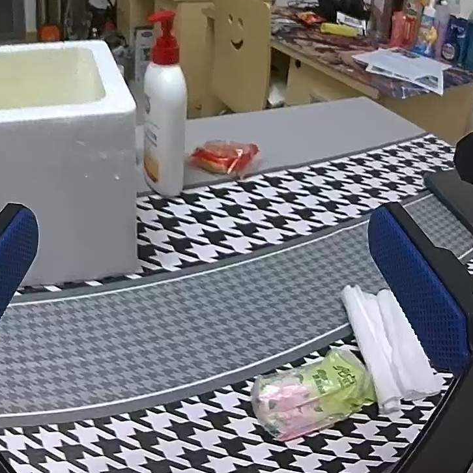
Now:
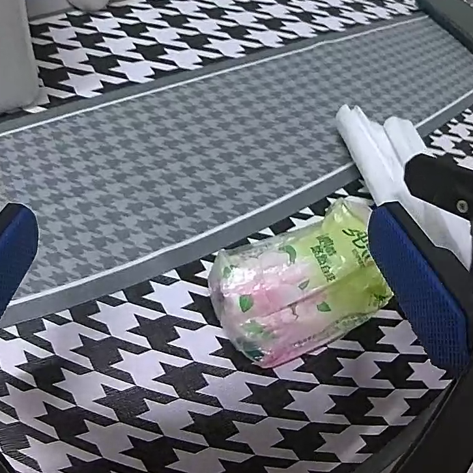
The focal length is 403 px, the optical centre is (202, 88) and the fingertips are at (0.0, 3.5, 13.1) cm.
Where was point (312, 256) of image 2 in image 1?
[313, 380]
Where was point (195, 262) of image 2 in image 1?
[242, 381]
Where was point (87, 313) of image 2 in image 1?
[175, 407]
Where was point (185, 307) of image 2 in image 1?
[235, 406]
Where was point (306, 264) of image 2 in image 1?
[309, 384]
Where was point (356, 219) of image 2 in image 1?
[343, 360]
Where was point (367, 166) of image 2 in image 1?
[357, 328]
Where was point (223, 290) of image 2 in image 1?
[259, 397]
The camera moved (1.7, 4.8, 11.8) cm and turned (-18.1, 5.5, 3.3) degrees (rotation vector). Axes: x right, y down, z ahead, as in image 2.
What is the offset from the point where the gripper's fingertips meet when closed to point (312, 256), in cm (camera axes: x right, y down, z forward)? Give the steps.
Same point in image 1: (313, 380)
Lens distortion: too large to triangulate
Depth ≈ 14.0 cm
Right of the camera ≈ 4.2 cm
Down from the camera ≈ 6.4 cm
Offset = (right, down, depth) - fingertips = (4.2, 6.4, 14.0) - (0.0, 3.5, 13.1) = (4.2, 2.9, 0.9) cm
Between the fingers? no
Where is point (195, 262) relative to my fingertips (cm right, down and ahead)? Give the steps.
Same point in image 1: (242, 381)
Lens distortion: too large to triangulate
Depth ≈ 16.4 cm
Right of the camera ≈ -0.3 cm
Down from the camera ≈ 7.6 cm
Offset = (right, down, depth) - fingertips = (-0.3, 7.6, 16.4) - (0.0, 3.5, 13.1) = (-0.3, 4.1, 3.3) cm
Between the fingers? no
